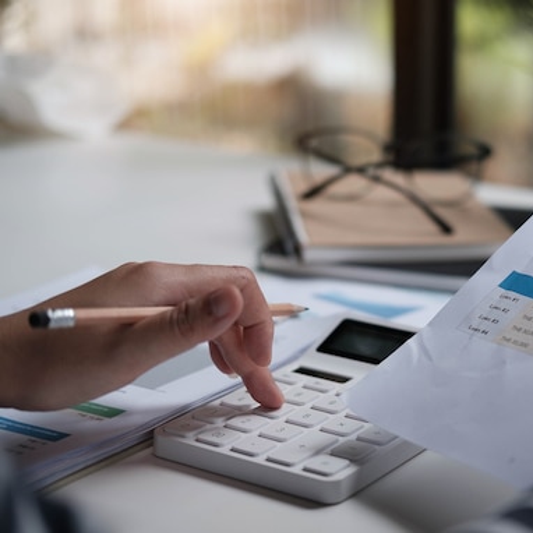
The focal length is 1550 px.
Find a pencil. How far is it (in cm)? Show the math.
Pixel: (117, 314)
Edges: (28, 320), (304, 309)
Apparent size = √((304 − 28)² + (320 − 309)²) = 276 px
Physical size ≈ 13.8 cm
Depth = focal length × physical size / apparent size = 1550 × 13.8 / 276 = 77.5 cm
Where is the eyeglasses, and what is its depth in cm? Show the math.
Pixel: (392, 168)
Edges: (304, 161), (479, 175)
Apparent size = √((479 − 304)² + (175 − 161)²) = 176 px
Physical size ≈ 15.7 cm
Depth = focal length × physical size / apparent size = 1550 × 15.7 / 176 = 138.3 cm
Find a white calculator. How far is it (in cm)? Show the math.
Pixel: (300, 424)
Edges: (158, 455), (412, 335)
Apparent size = √((412 − 158)² + (455 − 335)²) = 281 px
Physical size ≈ 14.7 cm
Depth = focal length × physical size / apparent size = 1550 × 14.7 / 281 = 81.1 cm
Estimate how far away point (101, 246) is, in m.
1.239
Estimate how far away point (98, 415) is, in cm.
84.6
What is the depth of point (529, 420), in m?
0.743
